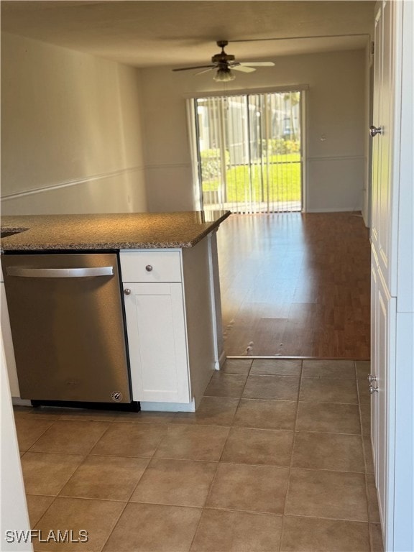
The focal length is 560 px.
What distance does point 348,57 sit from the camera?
8578mm

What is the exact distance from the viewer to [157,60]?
329 inches

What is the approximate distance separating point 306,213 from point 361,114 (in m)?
1.76

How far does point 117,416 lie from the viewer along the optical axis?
2797 millimetres

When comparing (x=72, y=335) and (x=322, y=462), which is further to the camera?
(x=72, y=335)

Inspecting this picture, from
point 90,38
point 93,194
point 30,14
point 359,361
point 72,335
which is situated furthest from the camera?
point 93,194

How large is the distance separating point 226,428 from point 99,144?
5887 millimetres

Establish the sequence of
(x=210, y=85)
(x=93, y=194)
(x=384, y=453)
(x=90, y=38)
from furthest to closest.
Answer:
(x=210, y=85)
(x=93, y=194)
(x=90, y=38)
(x=384, y=453)

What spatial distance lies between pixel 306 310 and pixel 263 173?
5.42m

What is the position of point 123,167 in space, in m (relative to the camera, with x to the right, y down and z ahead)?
(-1.31, -1.69, 8.68)

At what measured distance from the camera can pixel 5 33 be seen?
536 centimetres

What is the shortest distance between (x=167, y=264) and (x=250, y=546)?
1240mm

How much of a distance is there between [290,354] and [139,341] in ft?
3.70

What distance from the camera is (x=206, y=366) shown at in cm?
306

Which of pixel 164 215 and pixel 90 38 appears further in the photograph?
pixel 90 38

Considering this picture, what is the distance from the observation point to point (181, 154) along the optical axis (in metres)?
9.64

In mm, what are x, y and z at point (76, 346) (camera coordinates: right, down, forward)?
(-645, 350, 2748)

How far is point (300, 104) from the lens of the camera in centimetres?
895

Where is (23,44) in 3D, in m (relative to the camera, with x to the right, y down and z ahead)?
(-1.88, -2.37, 5.68)

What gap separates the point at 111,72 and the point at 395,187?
754 cm

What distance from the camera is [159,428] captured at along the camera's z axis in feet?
8.71

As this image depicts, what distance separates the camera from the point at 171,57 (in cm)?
815

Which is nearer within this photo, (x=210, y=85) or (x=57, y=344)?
(x=57, y=344)
